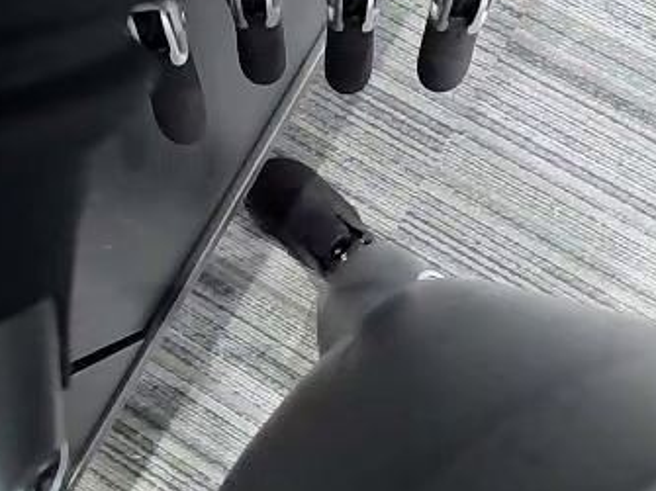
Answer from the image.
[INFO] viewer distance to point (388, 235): 56 cm
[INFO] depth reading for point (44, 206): 7 cm
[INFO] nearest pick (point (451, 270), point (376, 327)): Point (376, 327)
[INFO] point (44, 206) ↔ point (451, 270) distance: 50 cm
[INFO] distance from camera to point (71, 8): 6 cm
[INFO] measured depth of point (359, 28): 16 cm
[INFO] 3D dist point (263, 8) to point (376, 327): 9 cm
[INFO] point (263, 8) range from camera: 15 cm
